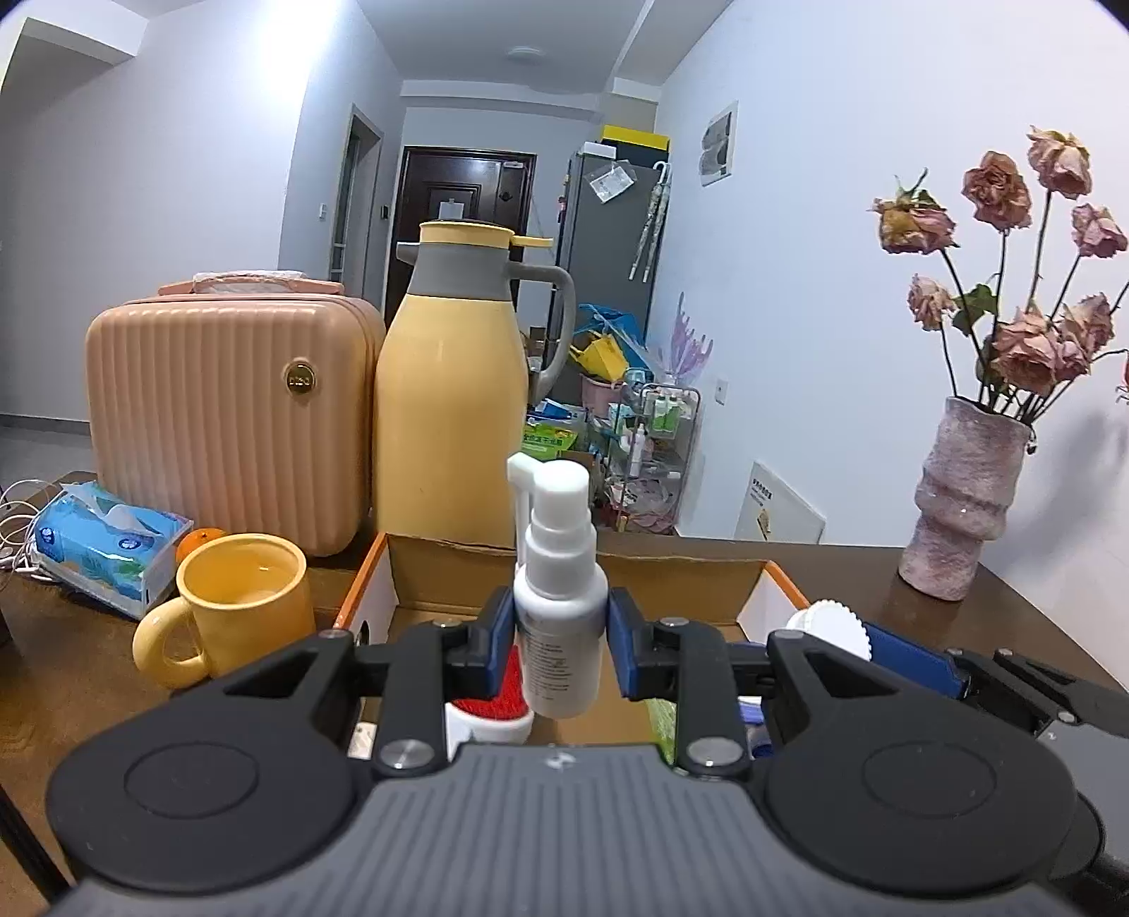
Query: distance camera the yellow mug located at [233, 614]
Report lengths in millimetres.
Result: 267 mm
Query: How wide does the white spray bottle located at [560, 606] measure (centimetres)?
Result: 2.5 cm
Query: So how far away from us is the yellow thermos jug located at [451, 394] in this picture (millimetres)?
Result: 414 mm
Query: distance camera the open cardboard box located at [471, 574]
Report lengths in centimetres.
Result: 41.3 cm
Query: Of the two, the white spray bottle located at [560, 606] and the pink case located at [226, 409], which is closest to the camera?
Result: the white spray bottle
